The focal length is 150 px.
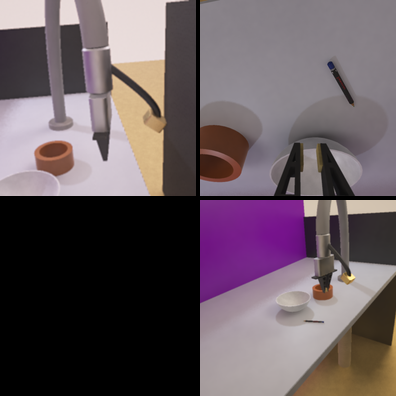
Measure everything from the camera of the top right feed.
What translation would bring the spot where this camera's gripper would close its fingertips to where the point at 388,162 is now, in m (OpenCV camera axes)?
(0.191, 0.109, 0.224)

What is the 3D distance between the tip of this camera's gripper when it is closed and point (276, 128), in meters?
0.169

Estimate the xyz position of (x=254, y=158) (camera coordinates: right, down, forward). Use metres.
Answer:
(-0.093, 0.129, 0.316)

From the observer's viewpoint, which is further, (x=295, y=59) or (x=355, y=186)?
(x=355, y=186)

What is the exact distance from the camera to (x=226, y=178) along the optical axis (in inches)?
10.65

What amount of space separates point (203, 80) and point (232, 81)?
0.132ft

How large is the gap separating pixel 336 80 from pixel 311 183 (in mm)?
234

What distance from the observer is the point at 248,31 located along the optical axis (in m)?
0.169

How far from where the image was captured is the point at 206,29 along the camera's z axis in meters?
0.168

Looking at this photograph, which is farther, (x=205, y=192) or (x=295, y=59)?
(x=205, y=192)

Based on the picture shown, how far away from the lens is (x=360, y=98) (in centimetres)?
22.4

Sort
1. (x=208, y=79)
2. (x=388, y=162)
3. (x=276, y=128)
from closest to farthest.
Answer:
(x=208, y=79), (x=276, y=128), (x=388, y=162)

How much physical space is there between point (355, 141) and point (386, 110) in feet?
0.276

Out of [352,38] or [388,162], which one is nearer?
[352,38]

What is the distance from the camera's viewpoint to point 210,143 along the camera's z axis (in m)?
0.228

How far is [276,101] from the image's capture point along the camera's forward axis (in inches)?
8.94

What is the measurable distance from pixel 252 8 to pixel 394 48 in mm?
171

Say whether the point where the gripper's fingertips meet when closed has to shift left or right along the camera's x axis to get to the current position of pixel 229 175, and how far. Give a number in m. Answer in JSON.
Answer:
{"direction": "left", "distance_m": 0.131}

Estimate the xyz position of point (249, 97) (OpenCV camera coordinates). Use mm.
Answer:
(-73, -1, 223)

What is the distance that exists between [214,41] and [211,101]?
9.7 centimetres

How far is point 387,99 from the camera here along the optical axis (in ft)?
0.737

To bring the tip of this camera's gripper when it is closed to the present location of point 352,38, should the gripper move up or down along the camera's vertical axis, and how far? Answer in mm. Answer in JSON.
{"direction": "up", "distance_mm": 103}

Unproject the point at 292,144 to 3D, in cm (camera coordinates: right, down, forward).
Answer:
(-0.9, 7.6, 23.9)

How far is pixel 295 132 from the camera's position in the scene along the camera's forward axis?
0.880 feet

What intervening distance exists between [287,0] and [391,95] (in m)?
0.190

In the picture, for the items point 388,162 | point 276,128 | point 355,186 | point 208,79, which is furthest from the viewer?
point 355,186

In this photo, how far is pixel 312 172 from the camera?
0.319 m
